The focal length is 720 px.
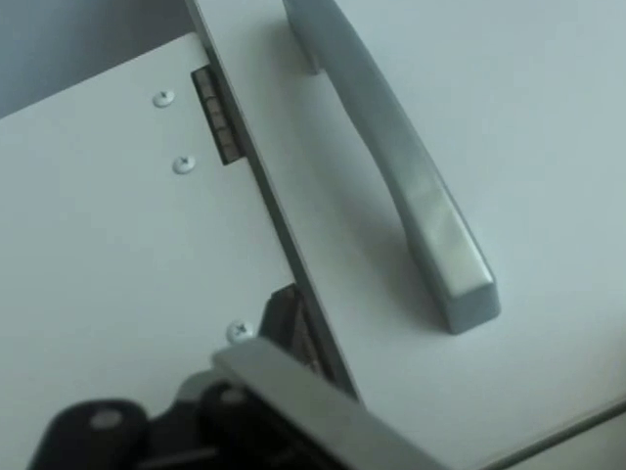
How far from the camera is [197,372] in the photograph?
198 millimetres

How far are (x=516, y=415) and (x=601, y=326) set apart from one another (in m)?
0.03

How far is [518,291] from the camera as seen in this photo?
176 mm

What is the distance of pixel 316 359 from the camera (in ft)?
0.62

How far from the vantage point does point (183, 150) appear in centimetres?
23.7

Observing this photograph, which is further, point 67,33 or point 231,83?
point 67,33

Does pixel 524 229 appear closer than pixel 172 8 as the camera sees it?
Yes

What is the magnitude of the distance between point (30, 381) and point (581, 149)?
16.8 cm

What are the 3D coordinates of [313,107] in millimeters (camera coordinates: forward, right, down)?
(225, 0, -40)

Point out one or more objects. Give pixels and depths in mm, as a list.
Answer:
- curved grey handle [397,152]: 169 mm

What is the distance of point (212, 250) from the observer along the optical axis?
0.21 meters

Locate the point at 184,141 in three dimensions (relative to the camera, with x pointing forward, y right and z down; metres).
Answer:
(0.239, -0.042, -0.031)

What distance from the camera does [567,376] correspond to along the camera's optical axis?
163 millimetres

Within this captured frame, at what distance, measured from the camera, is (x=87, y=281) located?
22.3 centimetres

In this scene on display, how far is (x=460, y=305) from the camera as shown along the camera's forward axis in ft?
0.52

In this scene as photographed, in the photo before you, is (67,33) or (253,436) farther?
(67,33)

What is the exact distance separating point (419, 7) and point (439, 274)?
117 mm

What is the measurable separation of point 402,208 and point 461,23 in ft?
0.31
